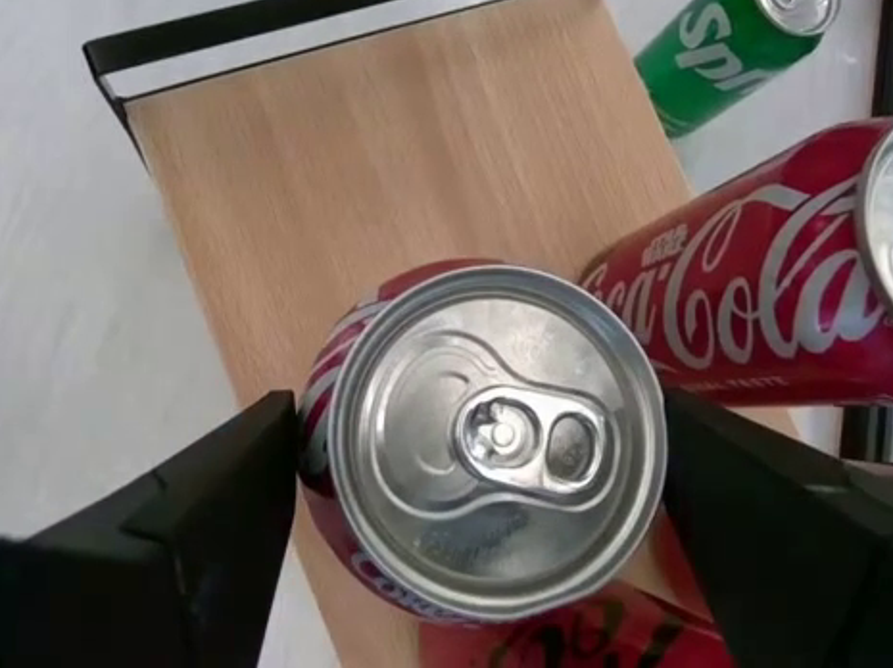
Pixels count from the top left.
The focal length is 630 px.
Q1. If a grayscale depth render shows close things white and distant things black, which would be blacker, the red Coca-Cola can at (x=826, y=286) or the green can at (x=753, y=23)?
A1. the green can

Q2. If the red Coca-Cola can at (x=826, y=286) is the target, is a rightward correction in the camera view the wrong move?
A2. no

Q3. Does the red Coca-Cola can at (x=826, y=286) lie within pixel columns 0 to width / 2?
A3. no

